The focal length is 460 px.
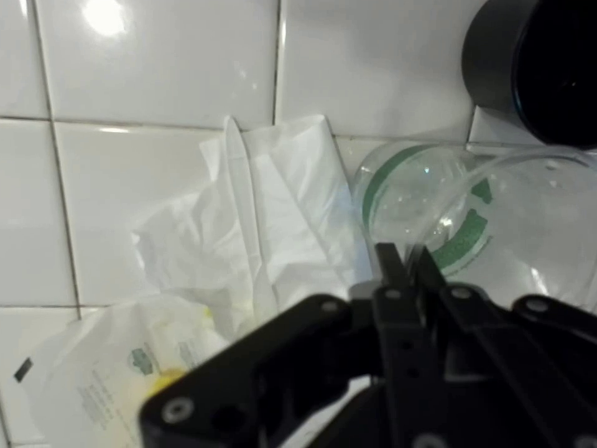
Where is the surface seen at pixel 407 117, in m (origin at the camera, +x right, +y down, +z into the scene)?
(0.060, -0.059, 0.251)

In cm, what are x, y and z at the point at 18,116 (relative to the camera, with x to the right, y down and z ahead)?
(-14.0, -5.4, 23.6)

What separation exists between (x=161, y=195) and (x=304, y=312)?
0.167 meters

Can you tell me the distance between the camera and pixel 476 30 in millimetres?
223

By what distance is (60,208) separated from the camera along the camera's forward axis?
0.846ft

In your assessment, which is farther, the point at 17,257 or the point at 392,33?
the point at 17,257

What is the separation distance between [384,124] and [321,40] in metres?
0.056

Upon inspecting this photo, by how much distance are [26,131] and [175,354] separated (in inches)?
6.07

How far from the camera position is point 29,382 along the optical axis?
0.848 ft

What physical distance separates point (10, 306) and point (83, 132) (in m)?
0.120

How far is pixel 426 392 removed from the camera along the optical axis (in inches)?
3.18

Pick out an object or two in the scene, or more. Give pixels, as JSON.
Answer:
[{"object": "clear plastic cup", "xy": [461, 242]}]

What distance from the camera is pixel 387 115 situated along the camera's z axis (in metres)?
0.250

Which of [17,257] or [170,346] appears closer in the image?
[17,257]

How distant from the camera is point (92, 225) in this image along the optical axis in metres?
0.263

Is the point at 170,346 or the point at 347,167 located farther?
the point at 170,346

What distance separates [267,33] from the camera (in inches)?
9.02

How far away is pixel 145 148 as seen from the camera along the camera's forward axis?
9.76 inches
